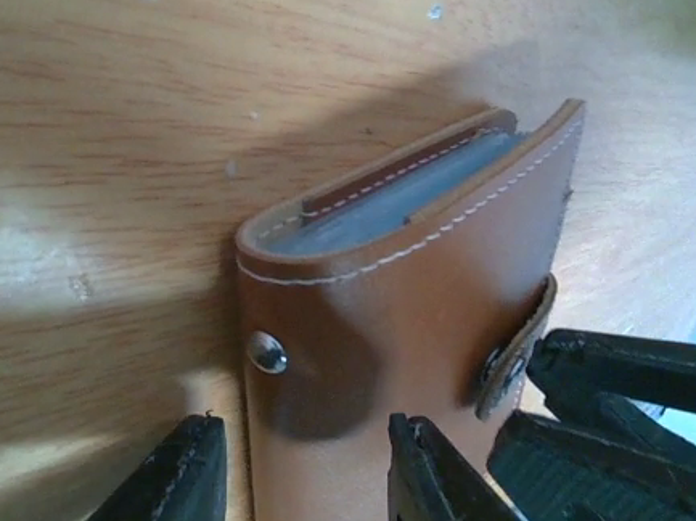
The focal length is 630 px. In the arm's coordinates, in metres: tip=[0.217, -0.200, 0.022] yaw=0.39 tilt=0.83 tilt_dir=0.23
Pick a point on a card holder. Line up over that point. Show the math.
Card holder: pixel (396, 287)
Where the gripper would land: (307, 449)
Offset right in the picture ≈ 0.013 m
Offset up in the picture ≈ 0.027 m
Picture right, in the arm's axes = (cos(yaw), sin(yaw)) = (cos(0.39), sin(0.39)) = (0.925, 0.380)
Picture up, in the arm's axes = (-sin(yaw), cos(yaw)) = (-0.380, 0.925)
Move = offset right * picture right + offset up * picture up = 0.013 * (0.925, 0.380) + 0.027 * (-0.380, 0.925) = (0.002, 0.030) m
Goal = tip + move = (0.217, -0.200) + (0.002, 0.030) = (0.219, -0.170) m
Length of the move = sqrt(0.002^2 + 0.030^2) = 0.030 m
Lined up before the move (within 0.02 m)? 0.030 >= 0.02, so no
